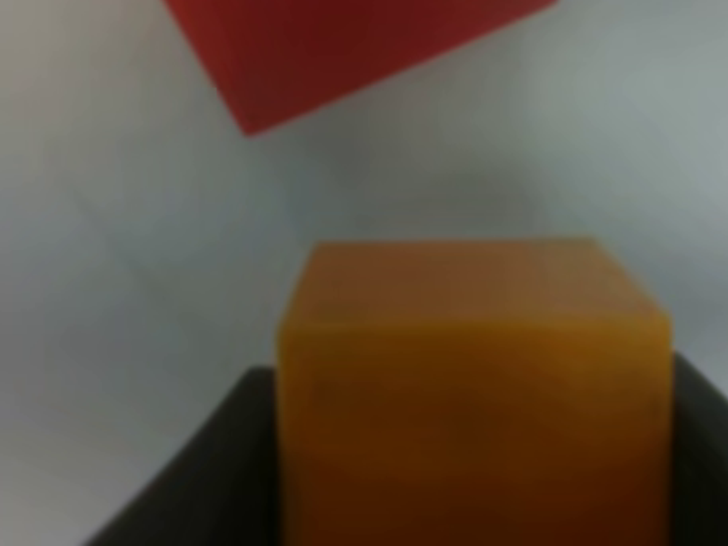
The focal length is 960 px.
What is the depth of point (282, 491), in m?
0.104
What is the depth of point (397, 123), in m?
0.159
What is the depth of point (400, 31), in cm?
11.0
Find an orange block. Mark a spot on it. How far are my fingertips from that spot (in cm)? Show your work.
Where the fingertips would meet: pixel (454, 416), depth ≈ 12.0 cm
Orange block: pixel (475, 390), depth ≈ 10.1 cm
Forward = object depth - fingertip depth = 10.1 - 12.0 = -1.9 cm
Right of the fingertips ≈ 0.1 cm
Down from the fingertips ≈ -0.8 cm
Straight-line distance = √(forward² + right² + down²) = √((-1.9)² + 0.1² + (-0.8)²) = 2.1 cm
